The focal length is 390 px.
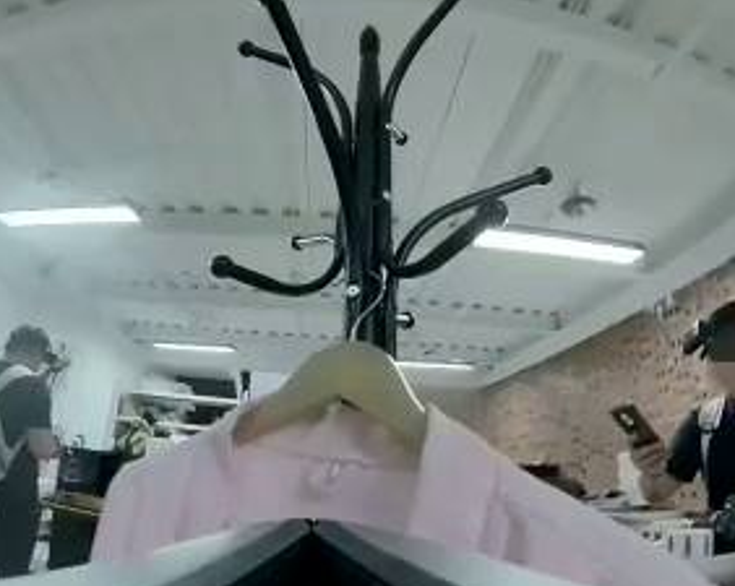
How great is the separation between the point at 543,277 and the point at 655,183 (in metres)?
1.420

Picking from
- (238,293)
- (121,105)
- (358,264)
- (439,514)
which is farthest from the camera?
(238,293)

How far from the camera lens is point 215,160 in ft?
7.622

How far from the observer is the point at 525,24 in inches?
53.58

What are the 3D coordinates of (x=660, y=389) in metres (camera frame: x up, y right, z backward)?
(-0.679, 2.270, -2.663)

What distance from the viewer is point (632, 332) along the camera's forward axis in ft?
10.118

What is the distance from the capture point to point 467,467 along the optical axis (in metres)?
0.208

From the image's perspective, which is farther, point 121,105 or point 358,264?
point 121,105

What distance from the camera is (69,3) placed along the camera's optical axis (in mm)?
1238

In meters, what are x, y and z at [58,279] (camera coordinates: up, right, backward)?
(0.224, -3.416, -3.642)

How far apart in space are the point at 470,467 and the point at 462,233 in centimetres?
15.7

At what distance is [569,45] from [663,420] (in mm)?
2649

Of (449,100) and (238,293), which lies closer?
(449,100)

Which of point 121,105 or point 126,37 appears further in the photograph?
point 121,105

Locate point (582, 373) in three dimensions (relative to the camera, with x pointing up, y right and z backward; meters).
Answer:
(-0.759, 2.152, -3.684)

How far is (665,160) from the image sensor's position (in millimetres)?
2139

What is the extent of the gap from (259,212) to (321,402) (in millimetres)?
2771

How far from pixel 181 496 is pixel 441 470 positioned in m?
0.196

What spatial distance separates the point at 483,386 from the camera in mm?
5396

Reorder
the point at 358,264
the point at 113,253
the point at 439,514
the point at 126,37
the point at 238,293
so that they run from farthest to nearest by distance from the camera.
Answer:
the point at 238,293
the point at 113,253
the point at 126,37
the point at 358,264
the point at 439,514

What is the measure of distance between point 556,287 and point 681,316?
132.8 cm

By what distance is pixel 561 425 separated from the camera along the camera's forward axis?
385.8 centimetres

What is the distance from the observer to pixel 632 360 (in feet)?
9.951
